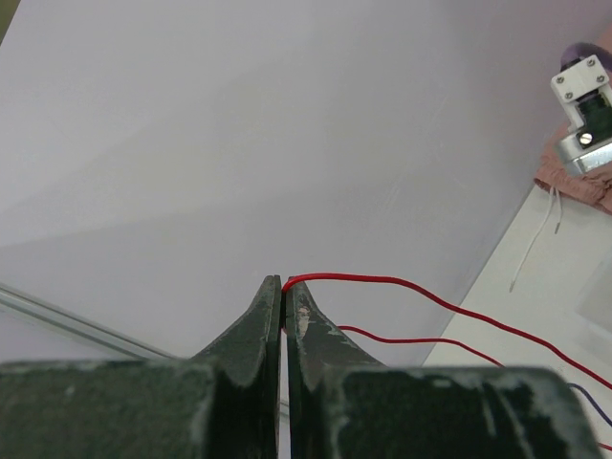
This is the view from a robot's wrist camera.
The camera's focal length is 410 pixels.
(1) What distance separates the spot at (513, 294) from the camera?
Options: 49.0in | 28.8in
Solution: 28.8in
(2) Distance between the spot at (323, 341) and the spot at (238, 120) please
Options: 26.5in | 40.1in
Solution: 26.5in
(3) Let me know the depth of the spot at (120, 135).
Options: 18.6in | 27.0in
Solution: 27.0in
